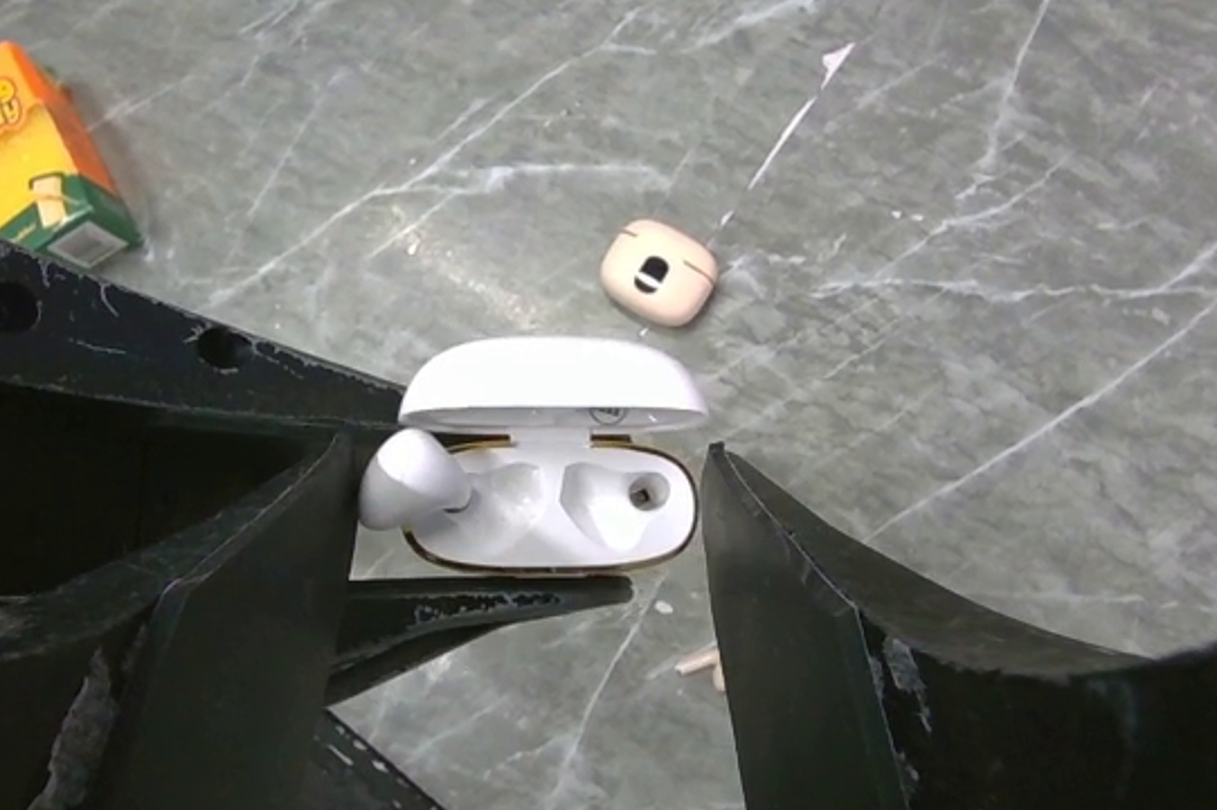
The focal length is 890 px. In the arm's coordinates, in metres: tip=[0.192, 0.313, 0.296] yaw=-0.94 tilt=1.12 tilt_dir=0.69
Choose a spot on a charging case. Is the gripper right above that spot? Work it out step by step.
Charging case: pixel (572, 498)
Where the gripper would land: (532, 475)
Error right in the image ≈ 0.006 m
Error up in the image ≈ -0.005 m
Image right, in the arm's axes = (cos(yaw), sin(yaw)) = (cos(-0.94), sin(-0.94)) = (0.590, -0.808)
Image up, in the arm's axes = (-sin(yaw), cos(yaw)) = (0.808, 0.590)
Move = error right × image right + error up × image up = 0.006 × (0.590, -0.808) + (-0.005) × (0.808, 0.590) = (-0.001, -0.008) m
Target = tip + move = (0.192, 0.313) + (-0.001, -0.008) = (0.191, 0.305) m
Distance to move = √((-0.001)² + (-0.008)²) = 0.008 m
Lined up (within 0.02 m)? 0.008 < 0.02, so yes
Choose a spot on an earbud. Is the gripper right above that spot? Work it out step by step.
Earbud: pixel (412, 482)
Where the gripper would land: (532, 475)
Error right in the image ≈ -0.018 m
Error up in the image ≈ -0.003 m
Image right, in the arm's axes = (cos(yaw), sin(yaw)) = (cos(-0.94), sin(-0.94)) = (0.590, -0.808)
Image up, in the arm's axes = (-sin(yaw), cos(yaw)) = (0.808, 0.590)
Move = error right × image right + error up × image up = -0.018 × (0.590, -0.808) + (-0.003) × (0.808, 0.590) = (-0.013, 0.013) m
Target = tip + move = (0.192, 0.313) + (-0.013, 0.013) = (0.179, 0.326) m
Distance to move = √((-0.013)² + 0.013²) = 0.018 m
Lined up (within 0.02 m)? 0.018 < 0.02, so yes
